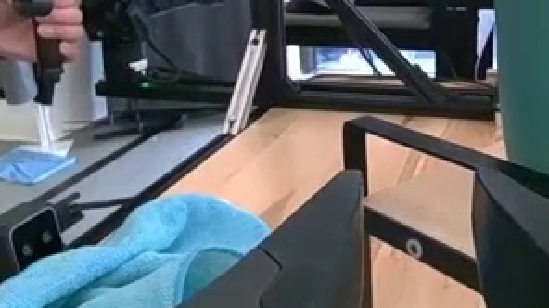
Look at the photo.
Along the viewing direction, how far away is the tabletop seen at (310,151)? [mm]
I'd estimate 680 mm.

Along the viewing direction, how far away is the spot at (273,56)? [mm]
I'd estimate 822 mm.

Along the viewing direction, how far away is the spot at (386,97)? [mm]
I'd estimate 800 mm.

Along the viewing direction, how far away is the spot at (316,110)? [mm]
I'd estimate 814 mm.

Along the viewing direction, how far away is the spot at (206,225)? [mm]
I'd estimate 503 mm.

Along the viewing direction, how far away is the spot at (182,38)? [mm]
I'd estimate 3366 mm.

